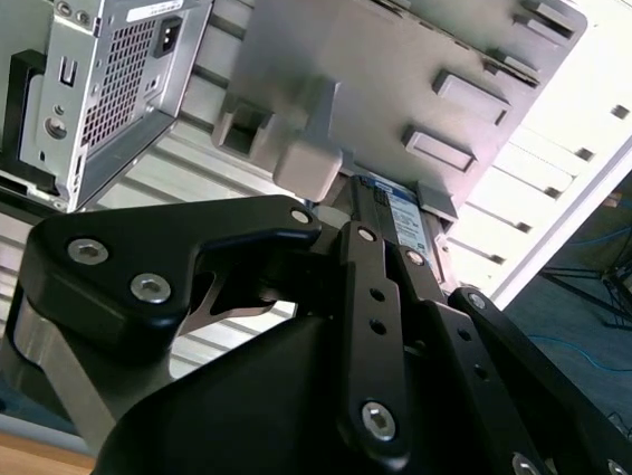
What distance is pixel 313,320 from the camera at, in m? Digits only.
0.091
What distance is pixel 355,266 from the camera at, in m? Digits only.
0.104
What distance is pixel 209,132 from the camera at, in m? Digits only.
0.367
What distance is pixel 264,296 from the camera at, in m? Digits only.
0.121
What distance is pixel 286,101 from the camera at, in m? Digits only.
0.342
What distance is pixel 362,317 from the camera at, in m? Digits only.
0.086
